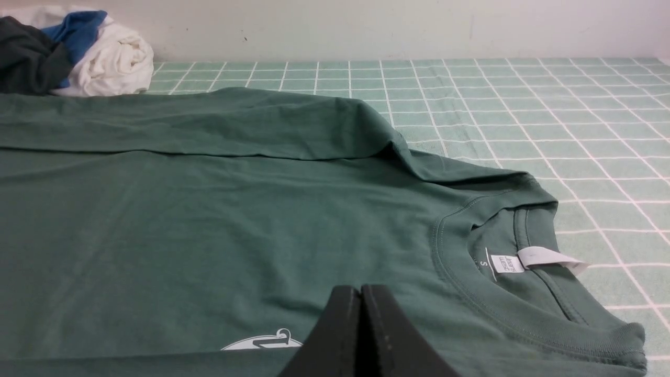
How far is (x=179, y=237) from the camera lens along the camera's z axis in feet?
1.222

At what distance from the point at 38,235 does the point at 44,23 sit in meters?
0.469

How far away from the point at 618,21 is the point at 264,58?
0.522 meters

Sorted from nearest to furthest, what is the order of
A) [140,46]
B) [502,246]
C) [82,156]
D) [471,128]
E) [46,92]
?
[502,246]
[82,156]
[471,128]
[46,92]
[140,46]

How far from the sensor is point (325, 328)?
0.092m

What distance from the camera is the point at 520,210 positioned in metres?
0.397

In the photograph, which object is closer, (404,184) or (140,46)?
(404,184)

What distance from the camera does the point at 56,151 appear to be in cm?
49.2

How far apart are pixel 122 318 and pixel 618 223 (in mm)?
374

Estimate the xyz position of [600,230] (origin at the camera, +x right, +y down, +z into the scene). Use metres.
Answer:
(0.201, 0.026, 0.376)

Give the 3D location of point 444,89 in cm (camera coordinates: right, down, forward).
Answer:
(13.1, -14.1, 62.5)

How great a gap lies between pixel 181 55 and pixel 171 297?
1.732ft

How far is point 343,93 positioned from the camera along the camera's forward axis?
0.620m

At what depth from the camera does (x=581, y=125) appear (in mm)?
531

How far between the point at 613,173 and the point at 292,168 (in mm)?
302

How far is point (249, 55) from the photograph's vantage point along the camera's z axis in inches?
28.94

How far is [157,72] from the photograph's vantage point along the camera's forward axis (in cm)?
69.9

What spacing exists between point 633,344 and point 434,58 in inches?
21.23

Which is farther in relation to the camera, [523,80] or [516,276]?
[523,80]

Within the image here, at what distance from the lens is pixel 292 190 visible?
0.426 metres

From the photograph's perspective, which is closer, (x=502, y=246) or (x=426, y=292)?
(x=426, y=292)

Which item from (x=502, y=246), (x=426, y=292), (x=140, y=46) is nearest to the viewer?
(x=426, y=292)

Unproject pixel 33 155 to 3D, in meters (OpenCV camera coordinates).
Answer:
(-0.319, -0.043, 0.488)
